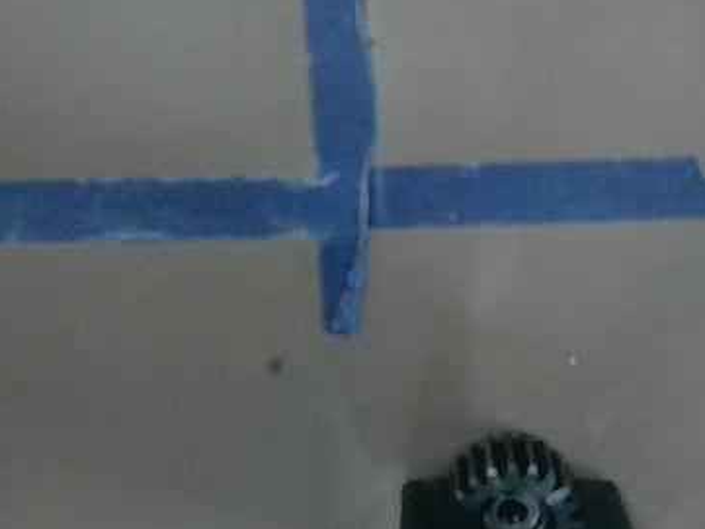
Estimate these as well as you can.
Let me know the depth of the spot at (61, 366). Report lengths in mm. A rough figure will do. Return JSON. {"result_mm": 156}
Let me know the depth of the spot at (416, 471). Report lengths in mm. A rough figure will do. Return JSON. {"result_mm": 156}
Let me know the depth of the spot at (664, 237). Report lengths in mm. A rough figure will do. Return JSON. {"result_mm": 141}
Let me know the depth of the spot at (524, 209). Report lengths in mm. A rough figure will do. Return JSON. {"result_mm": 141}
